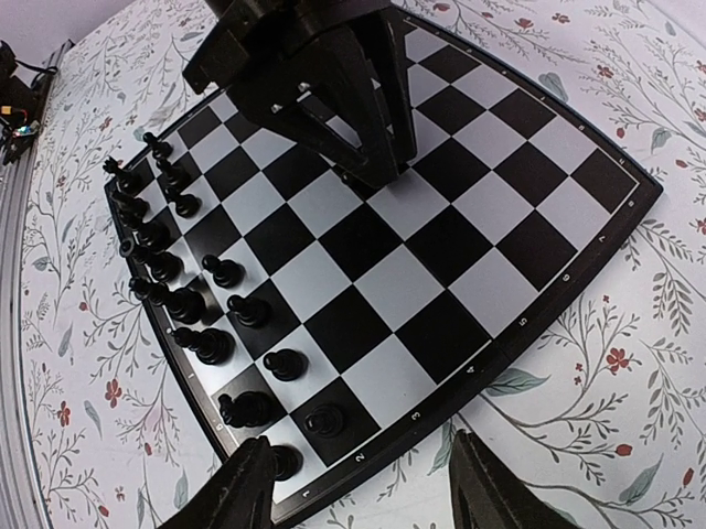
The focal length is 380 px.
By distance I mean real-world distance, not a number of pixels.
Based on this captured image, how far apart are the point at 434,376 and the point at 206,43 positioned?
171mm

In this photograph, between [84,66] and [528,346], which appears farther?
[84,66]

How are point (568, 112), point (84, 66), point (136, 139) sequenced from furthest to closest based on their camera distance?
point (84, 66), point (136, 139), point (568, 112)

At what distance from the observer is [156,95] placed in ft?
1.025

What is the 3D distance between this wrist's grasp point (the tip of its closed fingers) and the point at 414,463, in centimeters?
8.6

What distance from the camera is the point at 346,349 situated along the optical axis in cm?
17.2

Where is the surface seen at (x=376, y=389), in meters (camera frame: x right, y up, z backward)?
(0.010, -0.057, -0.163)

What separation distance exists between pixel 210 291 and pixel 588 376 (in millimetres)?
205

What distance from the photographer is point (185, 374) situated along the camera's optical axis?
0.184 m

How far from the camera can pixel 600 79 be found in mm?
217

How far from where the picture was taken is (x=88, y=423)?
203mm

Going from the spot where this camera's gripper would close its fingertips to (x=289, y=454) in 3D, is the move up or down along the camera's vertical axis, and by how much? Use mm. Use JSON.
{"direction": "down", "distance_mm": 37}

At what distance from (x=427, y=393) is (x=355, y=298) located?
57 millimetres

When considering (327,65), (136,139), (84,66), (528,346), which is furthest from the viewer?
(84,66)

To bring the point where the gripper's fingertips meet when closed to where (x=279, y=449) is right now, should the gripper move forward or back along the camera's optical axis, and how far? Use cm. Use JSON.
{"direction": "forward", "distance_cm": 6.6}

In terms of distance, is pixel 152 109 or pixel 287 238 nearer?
pixel 287 238

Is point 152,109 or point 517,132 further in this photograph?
point 152,109

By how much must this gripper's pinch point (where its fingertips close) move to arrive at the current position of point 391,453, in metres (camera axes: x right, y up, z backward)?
(0.015, -0.032, -0.058)

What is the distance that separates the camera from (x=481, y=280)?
0.171 m

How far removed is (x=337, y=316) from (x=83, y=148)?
0.344 metres

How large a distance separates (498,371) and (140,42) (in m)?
0.527

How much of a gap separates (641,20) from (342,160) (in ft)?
1.109

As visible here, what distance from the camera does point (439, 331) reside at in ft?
0.547

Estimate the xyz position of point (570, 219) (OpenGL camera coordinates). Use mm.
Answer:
(111, 22, -171)

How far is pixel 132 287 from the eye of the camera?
0.157 meters

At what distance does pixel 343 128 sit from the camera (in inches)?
8.85

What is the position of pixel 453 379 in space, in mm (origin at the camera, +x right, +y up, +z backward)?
(44, -52, -158)
